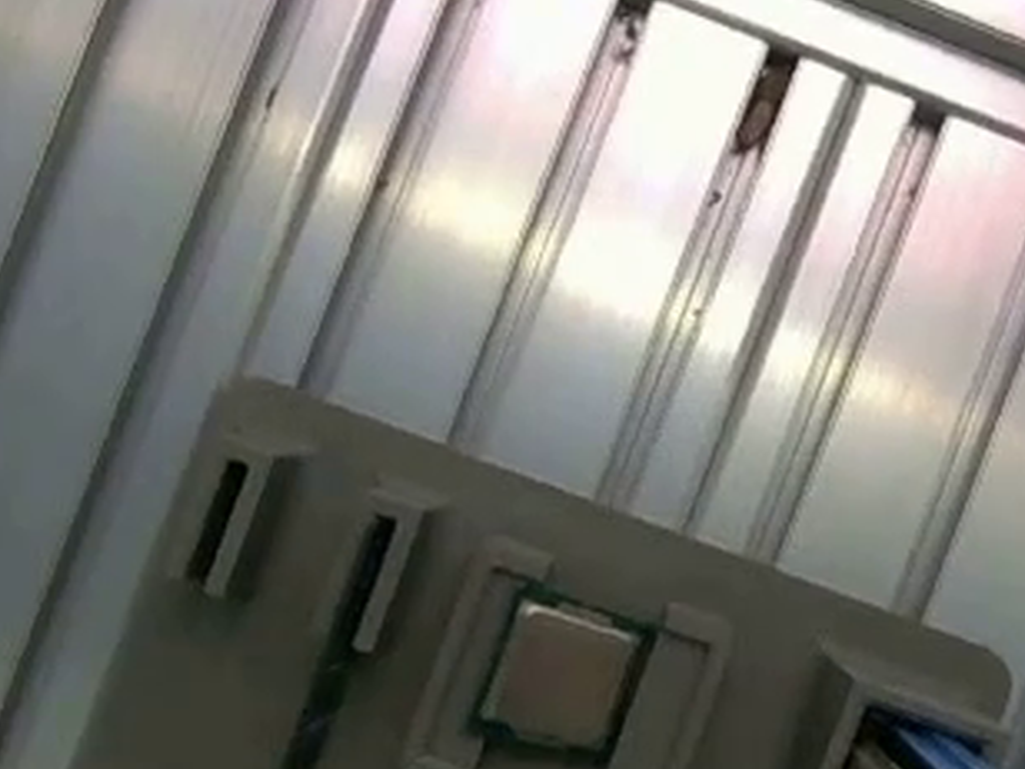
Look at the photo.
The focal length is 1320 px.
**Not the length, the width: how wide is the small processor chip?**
3.0 centimetres

